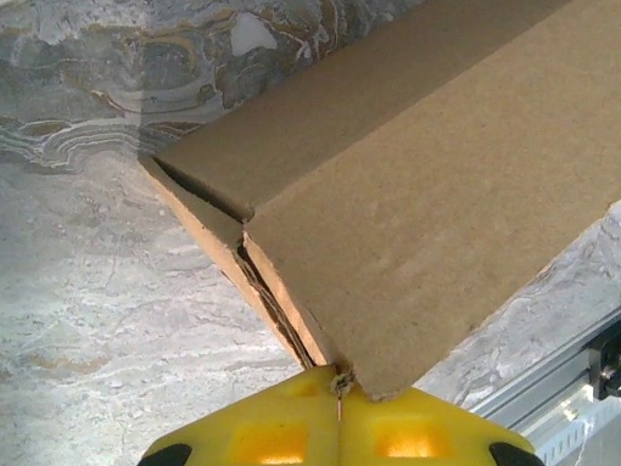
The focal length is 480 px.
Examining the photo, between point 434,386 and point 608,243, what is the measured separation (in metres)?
0.200

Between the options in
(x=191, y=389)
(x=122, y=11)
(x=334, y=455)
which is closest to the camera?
(x=334, y=455)

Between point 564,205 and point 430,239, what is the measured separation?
27 mm

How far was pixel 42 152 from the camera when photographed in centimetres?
19.1

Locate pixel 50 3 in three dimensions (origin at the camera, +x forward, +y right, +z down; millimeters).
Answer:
(177, -97, -86)

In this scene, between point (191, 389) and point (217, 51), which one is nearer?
point (217, 51)

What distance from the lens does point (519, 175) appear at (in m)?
0.086

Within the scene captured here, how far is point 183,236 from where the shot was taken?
0.226 meters

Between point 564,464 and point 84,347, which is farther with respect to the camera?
point 564,464

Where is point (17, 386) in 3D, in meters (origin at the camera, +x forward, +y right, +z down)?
(0.212, -0.126, 0.066)

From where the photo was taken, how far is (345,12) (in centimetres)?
23.0

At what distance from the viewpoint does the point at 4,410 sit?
0.213 meters

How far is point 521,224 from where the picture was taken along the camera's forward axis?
8.3 centimetres

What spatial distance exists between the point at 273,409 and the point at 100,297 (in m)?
0.168

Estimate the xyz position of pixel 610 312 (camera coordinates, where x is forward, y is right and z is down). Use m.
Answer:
(0.428, 0.276, 0.073)

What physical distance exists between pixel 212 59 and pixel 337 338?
169mm

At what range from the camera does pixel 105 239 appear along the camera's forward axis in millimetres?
211

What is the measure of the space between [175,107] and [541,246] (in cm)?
17.0

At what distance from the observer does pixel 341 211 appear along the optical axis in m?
0.084

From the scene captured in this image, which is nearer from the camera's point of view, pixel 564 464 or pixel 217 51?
pixel 217 51

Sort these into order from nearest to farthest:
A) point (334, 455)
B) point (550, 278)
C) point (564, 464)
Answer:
point (334, 455)
point (550, 278)
point (564, 464)

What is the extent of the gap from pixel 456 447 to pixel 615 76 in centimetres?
8.3

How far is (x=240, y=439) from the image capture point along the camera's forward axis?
0.231 ft
